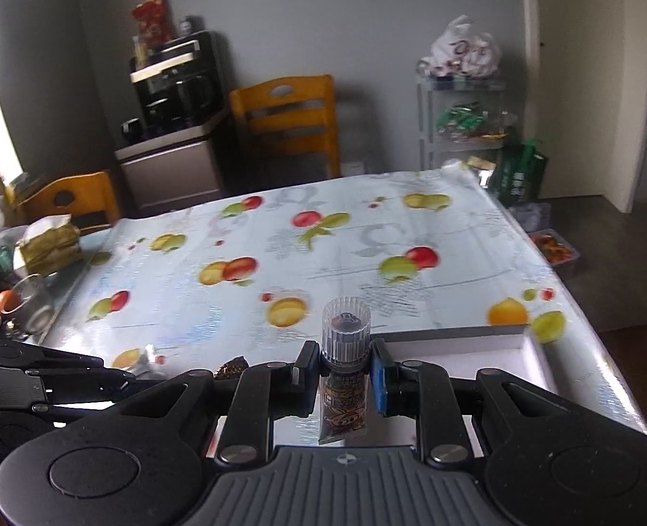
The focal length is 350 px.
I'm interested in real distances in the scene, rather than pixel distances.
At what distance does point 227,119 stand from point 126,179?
0.475 metres

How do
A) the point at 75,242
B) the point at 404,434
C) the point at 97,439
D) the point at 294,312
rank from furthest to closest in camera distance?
the point at 75,242
the point at 294,312
the point at 404,434
the point at 97,439

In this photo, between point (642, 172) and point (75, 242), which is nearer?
point (75, 242)

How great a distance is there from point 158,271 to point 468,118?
1.274 metres

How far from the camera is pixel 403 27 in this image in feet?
3.939

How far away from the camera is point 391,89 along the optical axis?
1.373 metres

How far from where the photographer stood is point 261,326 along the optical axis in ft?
1.468

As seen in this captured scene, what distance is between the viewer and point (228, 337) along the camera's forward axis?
1.451 ft

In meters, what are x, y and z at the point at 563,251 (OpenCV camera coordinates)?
(1.090, -0.053, 1.360)

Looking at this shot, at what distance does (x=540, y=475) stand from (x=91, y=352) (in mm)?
576

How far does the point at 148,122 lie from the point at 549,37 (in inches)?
76.50

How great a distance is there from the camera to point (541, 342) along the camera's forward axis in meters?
0.333

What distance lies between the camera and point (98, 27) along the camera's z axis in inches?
44.34

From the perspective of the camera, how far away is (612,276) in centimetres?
130.5

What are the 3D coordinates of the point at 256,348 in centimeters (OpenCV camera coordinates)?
(-8.1, 10.3, 41.8)

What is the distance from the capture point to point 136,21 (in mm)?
1146

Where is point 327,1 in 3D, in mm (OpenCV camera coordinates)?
(-2, -1045, 1148)

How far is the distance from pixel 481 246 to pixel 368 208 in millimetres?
220

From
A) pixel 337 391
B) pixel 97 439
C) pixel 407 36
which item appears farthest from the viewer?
pixel 407 36

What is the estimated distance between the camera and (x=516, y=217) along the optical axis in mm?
1487

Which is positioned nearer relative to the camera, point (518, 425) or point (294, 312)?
point (518, 425)

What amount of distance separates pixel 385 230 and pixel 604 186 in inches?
86.90

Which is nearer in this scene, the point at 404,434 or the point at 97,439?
the point at 97,439
